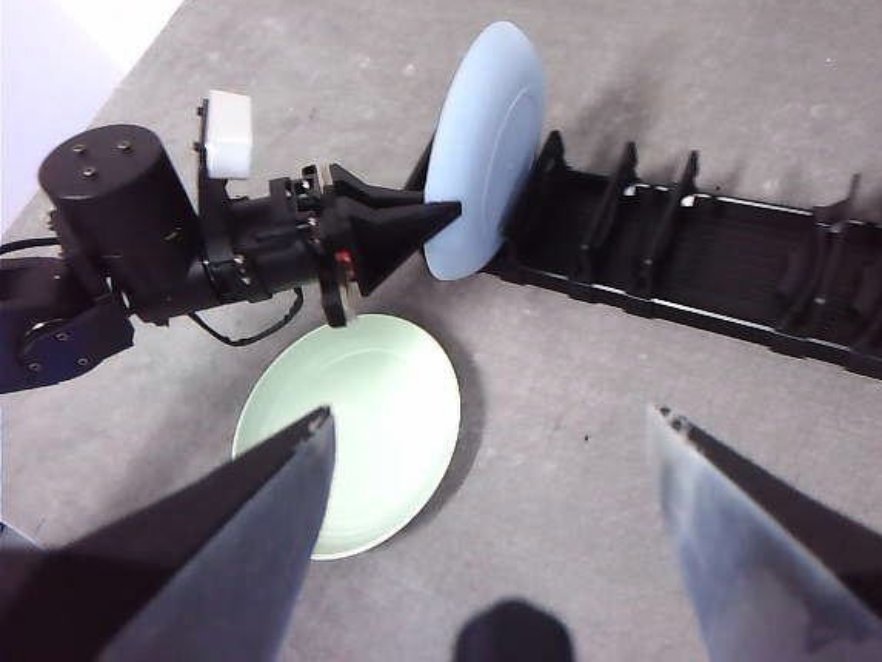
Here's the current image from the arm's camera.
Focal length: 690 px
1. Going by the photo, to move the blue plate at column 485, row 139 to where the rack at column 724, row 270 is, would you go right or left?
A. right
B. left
A. right
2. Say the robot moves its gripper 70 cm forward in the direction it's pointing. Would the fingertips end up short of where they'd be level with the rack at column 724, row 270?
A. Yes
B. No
B. No
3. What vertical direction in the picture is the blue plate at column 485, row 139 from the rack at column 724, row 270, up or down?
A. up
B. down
A. up
